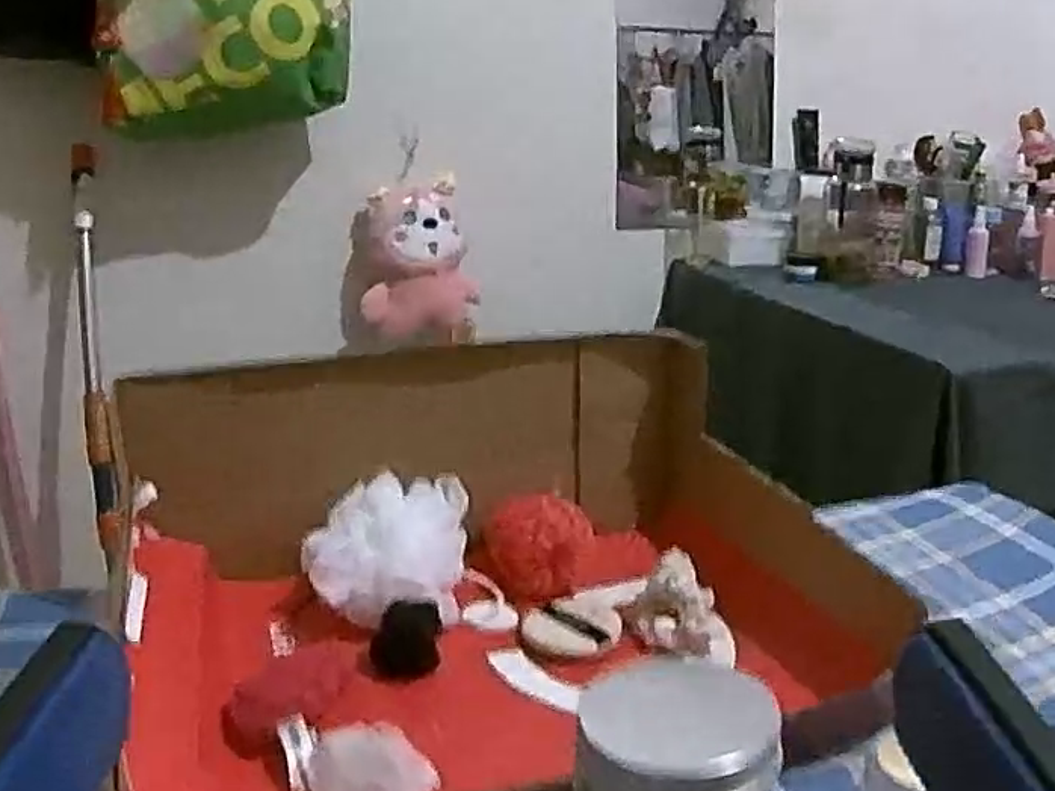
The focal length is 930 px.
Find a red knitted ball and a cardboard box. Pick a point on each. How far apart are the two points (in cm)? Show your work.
Red knitted ball: at (535, 539), depth ≈ 52.9 cm
Cardboard box: at (250, 449), depth ≈ 53.6 cm
Gap in the image plane ≈ 17.7 cm
Depth gap = 53.6 - 52.9 = 0.7 cm
Total distance = √(gap in the image plane² + depth gap²) = √(17.7² + 0.7²) = 17.7 cm
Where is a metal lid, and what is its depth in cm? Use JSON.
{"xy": [670, 737], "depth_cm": 23.0}
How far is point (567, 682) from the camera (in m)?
0.455
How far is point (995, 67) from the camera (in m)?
1.643
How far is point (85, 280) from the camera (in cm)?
118.4
